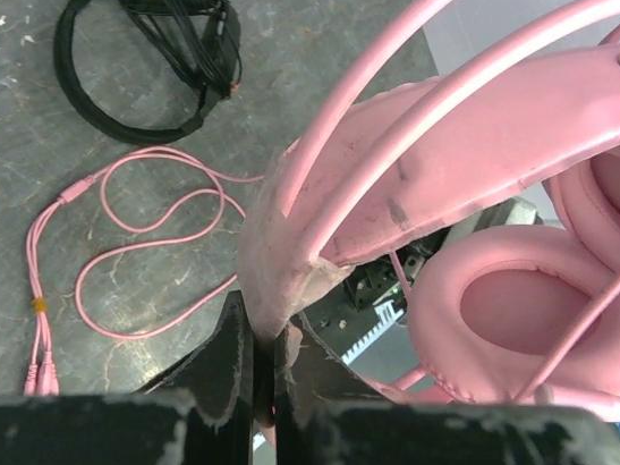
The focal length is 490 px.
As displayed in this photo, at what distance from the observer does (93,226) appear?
43.9 cm

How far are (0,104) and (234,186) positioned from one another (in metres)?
0.238

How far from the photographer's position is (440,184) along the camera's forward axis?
4.28 inches

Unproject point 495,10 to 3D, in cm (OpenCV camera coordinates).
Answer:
(27.8, -33.3, 75.5)

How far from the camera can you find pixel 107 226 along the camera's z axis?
1.469ft

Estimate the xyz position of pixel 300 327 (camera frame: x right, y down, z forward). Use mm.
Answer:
(-2, 20, 106)

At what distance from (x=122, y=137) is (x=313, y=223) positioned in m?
0.394

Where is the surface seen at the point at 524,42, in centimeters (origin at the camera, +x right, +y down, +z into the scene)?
(3.8, -3.4, 9.1)

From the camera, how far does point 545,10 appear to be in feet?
2.341

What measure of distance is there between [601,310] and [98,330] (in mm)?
386

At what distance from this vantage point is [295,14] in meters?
0.623

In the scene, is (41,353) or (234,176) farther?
(234,176)

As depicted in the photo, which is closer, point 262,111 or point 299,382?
point 299,382

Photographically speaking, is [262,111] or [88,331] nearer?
[88,331]

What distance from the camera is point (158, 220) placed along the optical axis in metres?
0.480

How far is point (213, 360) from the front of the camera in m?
0.088

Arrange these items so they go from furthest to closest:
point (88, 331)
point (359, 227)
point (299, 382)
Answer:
point (88, 331) > point (359, 227) > point (299, 382)

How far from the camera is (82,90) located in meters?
0.418

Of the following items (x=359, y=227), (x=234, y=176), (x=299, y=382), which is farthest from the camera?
(x=234, y=176)

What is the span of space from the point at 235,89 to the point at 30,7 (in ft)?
0.691

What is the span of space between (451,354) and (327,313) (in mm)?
393

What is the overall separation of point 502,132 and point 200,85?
44.2cm

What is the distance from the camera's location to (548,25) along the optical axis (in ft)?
0.300
